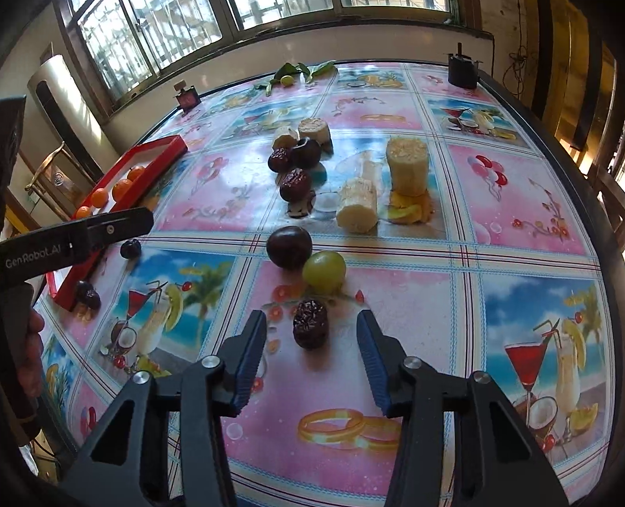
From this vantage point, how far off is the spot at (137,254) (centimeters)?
18.9 cm
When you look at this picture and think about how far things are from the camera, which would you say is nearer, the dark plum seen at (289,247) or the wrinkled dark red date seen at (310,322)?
The wrinkled dark red date
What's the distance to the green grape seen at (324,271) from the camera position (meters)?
0.123 m
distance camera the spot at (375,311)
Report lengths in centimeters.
12.3 cm
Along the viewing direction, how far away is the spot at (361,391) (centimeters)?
10.0 cm
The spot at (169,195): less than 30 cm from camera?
Yes
